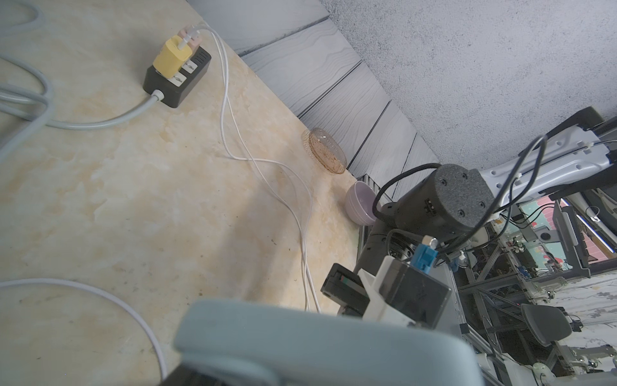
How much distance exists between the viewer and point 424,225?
19.4 cm

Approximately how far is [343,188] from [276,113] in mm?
261

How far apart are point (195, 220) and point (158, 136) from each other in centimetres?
12.9

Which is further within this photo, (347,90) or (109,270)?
(347,90)

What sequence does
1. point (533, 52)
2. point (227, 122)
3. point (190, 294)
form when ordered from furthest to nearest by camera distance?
point (533, 52)
point (227, 122)
point (190, 294)

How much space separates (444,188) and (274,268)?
10.32 inches

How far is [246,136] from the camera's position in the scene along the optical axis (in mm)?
437

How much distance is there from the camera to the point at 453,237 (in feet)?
0.604

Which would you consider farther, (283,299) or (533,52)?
(533,52)

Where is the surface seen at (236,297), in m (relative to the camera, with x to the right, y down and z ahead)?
(-0.104, 0.116, 0.284)

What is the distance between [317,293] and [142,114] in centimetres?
37.4

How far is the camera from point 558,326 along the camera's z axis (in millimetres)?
1881

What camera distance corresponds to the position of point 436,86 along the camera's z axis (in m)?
0.573

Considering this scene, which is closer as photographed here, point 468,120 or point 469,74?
point 469,74

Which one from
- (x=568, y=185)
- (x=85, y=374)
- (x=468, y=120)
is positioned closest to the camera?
(x=85, y=374)

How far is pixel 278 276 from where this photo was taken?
342 mm

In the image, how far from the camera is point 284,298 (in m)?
0.331

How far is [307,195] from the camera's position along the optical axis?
48.7 centimetres

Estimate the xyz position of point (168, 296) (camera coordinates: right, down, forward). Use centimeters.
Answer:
(-16.2, 9.5, 23.7)

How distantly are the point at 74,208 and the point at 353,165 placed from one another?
0.669 metres

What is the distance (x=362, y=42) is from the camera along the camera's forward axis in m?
0.542

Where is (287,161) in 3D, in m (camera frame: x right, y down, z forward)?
(-0.063, -0.088, 0.491)

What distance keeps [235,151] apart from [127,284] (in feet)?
0.814
